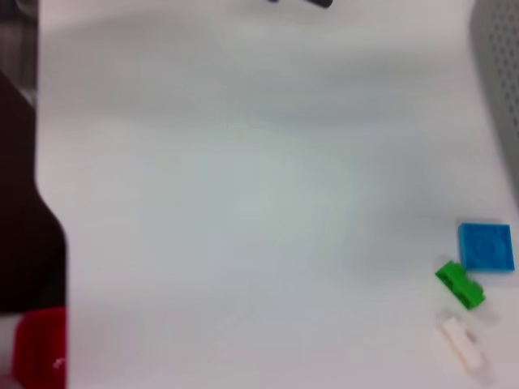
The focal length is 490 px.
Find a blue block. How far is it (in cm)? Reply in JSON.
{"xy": [485, 243], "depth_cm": 33.4}
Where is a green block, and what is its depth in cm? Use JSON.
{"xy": [467, 291], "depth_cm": 31.7}
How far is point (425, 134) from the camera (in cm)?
37.8
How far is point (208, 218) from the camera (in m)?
0.36
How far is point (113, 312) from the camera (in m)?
0.33
